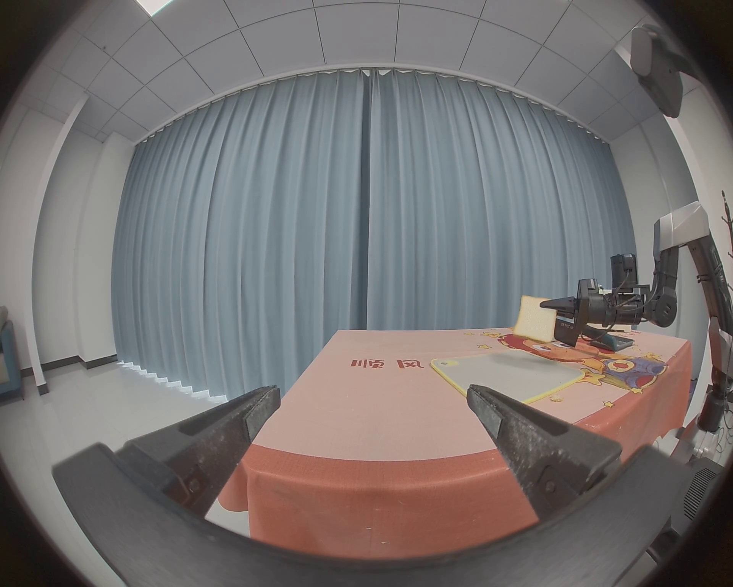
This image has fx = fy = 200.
Out of the board seen at column 508, row 372 and point column 288, row 165, which is closer in? Use a full sentence. Of the board seen at column 508, row 372 and point column 288, row 165, the lower depth value goes to the board seen at column 508, row 372.
Can you measure point column 288, row 165 to the board seen at column 508, row 372? Use a full sentence. The Euclidean distance from point column 288, row 165 to the board seen at column 508, row 372 measures 160.3 cm.
Report the depth value at point column 325, row 221. Use a full sentence. The camera depth at point column 325, row 221 is 117.9 cm.
Which is the far one, point column 514, row 425 or point column 435, row 315? Use a full sentence. Comparing how far point column 514, row 425 and point column 435, row 315 are from the camera, the farther is point column 435, row 315.
